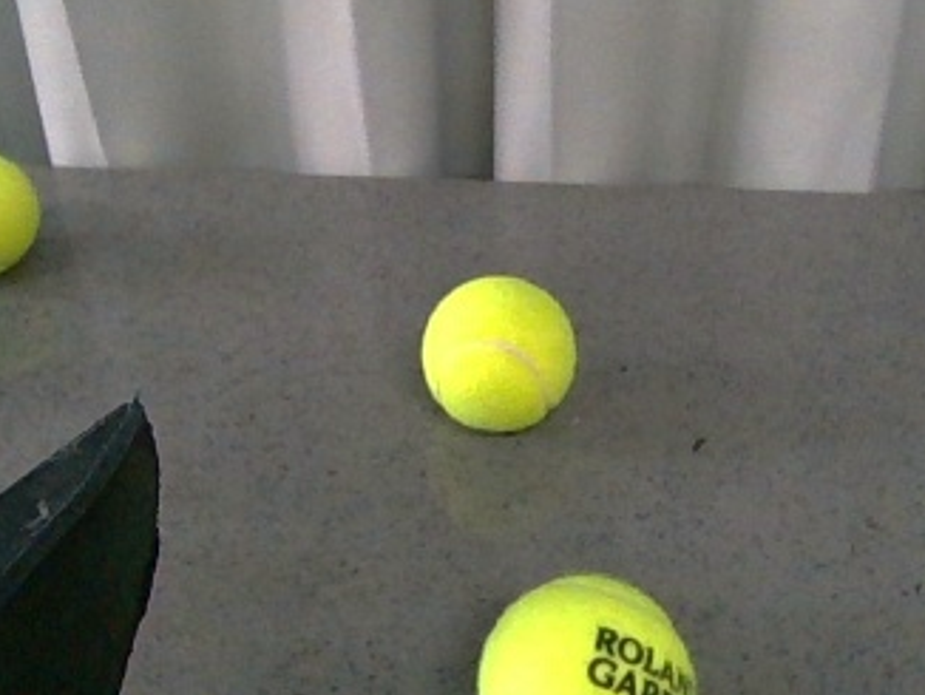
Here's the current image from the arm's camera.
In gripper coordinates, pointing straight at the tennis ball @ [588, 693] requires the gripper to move down.
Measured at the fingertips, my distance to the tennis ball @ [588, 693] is 0.26 metres.
